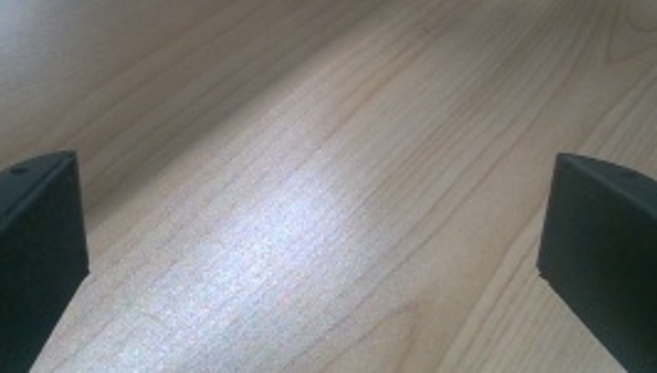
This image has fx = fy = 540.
| estimated depth of the spot at (305, 334) (millimetres) | 147 |
| distance from the spot at (317, 196) to the spot at (30, 307) (millimetres) | 106 |
| measured distance the spot at (186, 151) to the spot at (305, 334) (millimetres) | 70 |
| the spot at (495, 339)/the spot at (30, 307) closer to camera | spot at (30, 307) |
| the spot at (317, 196) z-depth (millimetres) | 172 |
| the spot at (176, 104) camera distance (millimetres) | 184 |
